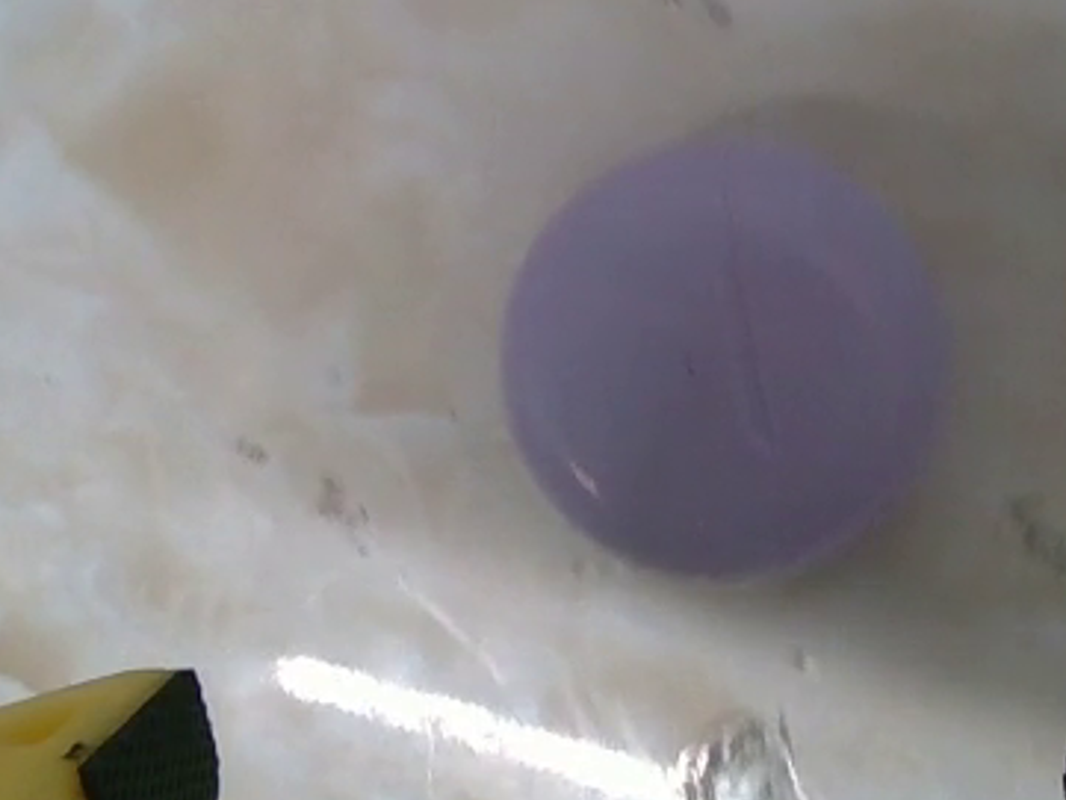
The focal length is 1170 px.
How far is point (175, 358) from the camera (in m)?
0.163
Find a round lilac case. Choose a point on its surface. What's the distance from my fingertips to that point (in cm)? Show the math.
Where the fingertips would meet: pixel (646, 728), depth ≈ 9.3 cm
Round lilac case: pixel (727, 335), depth ≈ 13.6 cm
Forward = object depth − fingertip depth = 13.6 − 9.3 = 4.3 cm
Right of the fingertips ≈ 1.0 cm
Down from the fingertips ≈ -3.0 cm
Total distance = √(forward² + right² + down²) = √(4.3² + 1.0² + (-3.0)²) = 5.3 cm
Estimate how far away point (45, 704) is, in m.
0.084
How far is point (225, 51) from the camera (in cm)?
16.1
